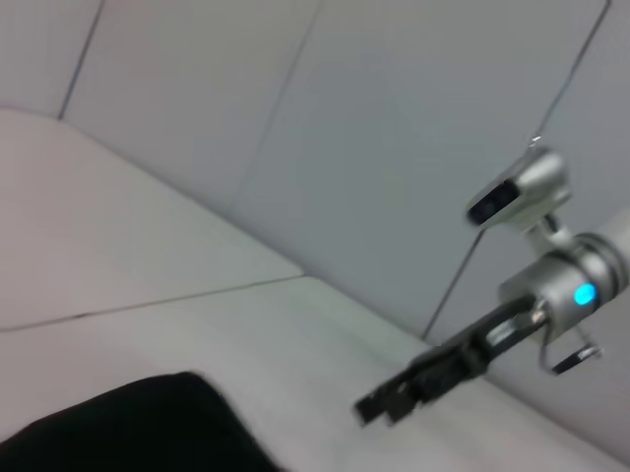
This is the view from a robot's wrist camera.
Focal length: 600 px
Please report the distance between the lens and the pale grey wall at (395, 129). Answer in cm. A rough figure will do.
Roughly 90 cm
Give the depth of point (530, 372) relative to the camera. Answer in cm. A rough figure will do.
Roughly 84 cm
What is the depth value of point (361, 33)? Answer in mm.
Roughly 913 mm
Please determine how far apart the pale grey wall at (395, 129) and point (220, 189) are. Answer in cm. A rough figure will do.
Roughly 32 cm
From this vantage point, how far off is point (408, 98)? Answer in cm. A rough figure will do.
Roughly 89 cm
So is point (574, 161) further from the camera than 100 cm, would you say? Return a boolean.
False
